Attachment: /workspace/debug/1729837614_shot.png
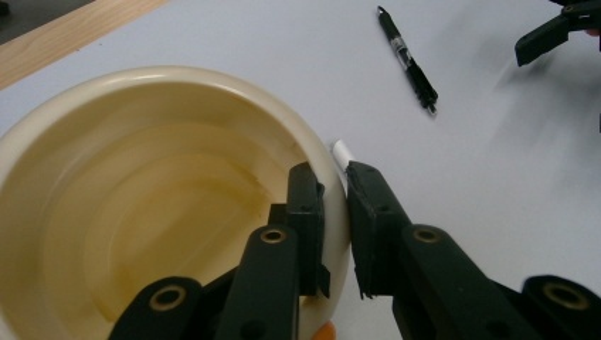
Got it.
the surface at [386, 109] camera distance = 27 centimeters
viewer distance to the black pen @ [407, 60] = 28 centimeters
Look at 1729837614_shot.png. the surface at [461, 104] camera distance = 27 centimeters
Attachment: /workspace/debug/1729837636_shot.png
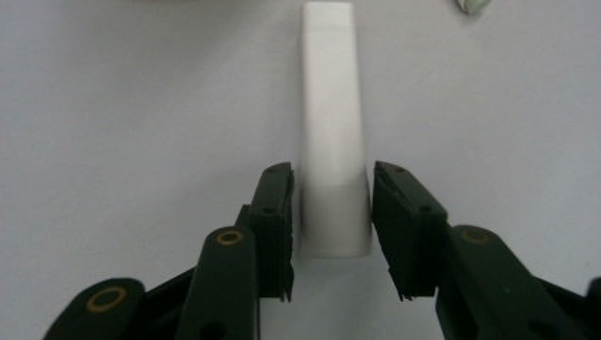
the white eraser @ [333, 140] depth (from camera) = 10 centimeters
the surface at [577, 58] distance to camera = 14 centimeters
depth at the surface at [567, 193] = 13 centimeters
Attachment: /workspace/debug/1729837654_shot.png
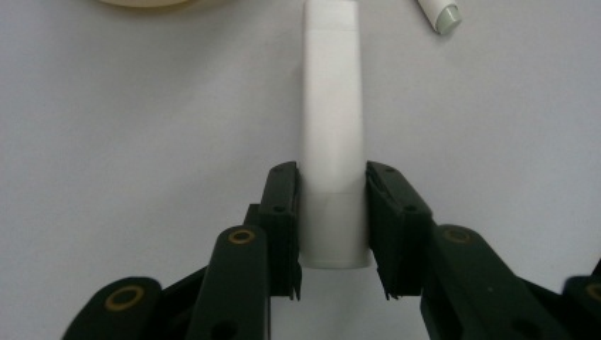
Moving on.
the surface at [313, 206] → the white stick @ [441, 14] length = 11 centimeters
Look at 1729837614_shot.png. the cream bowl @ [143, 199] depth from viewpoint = 15 centimeters
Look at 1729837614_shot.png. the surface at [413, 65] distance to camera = 28 centimeters
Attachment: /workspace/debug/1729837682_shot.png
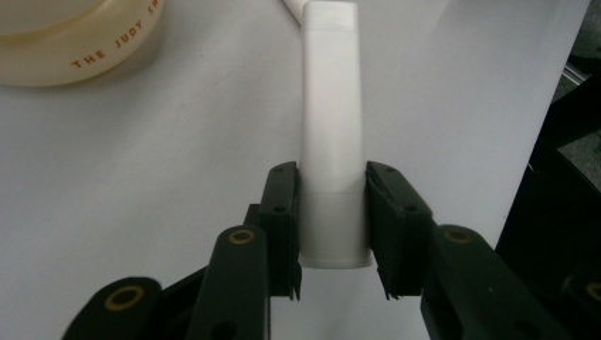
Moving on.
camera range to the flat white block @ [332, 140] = 8 centimeters
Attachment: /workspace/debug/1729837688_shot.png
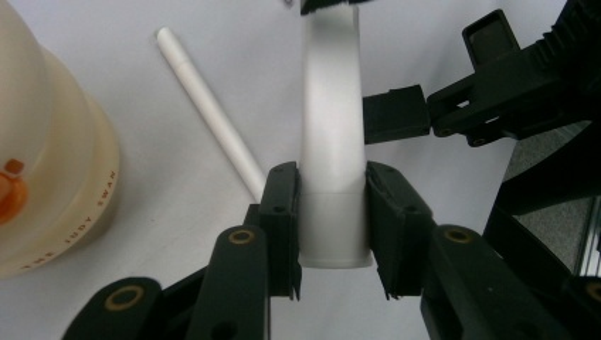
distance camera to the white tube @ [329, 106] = 9 centimeters
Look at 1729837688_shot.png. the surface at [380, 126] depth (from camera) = 14 centimeters
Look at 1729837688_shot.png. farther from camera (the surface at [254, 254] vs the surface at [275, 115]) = The surface at [275, 115]
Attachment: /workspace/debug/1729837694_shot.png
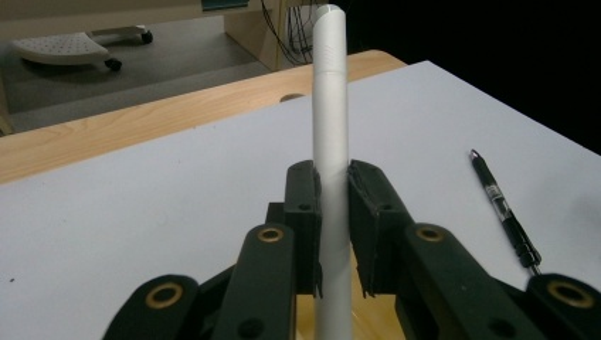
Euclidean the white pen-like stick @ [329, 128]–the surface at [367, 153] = 24 centimeters
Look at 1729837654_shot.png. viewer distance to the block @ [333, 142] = 8 centimeters
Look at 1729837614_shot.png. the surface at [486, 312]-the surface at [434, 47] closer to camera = The surface at [486, 312]
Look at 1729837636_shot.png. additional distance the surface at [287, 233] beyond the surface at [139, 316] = 2 centimeters
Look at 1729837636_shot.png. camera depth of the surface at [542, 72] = 13 centimeters
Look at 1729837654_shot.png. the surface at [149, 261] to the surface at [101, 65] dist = 8 centimeters
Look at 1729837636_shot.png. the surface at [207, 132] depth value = 12 centimeters
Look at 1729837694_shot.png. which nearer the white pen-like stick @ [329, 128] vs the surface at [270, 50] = The white pen-like stick @ [329, 128]
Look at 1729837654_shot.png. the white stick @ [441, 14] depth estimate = 14 centimeters
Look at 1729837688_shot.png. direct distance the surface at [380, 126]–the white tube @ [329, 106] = 7 centimeters
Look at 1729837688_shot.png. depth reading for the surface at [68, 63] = 18 centimeters
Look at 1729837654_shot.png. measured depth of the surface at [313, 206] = 8 centimeters
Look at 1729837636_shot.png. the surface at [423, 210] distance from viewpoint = 7 centimeters
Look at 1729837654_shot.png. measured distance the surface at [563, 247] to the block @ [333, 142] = 13 centimeters
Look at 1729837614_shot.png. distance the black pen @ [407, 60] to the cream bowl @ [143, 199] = 25 centimeters
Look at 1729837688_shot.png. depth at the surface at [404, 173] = 21 centimeters
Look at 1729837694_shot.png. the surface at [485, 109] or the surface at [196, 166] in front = The surface at [196, 166]
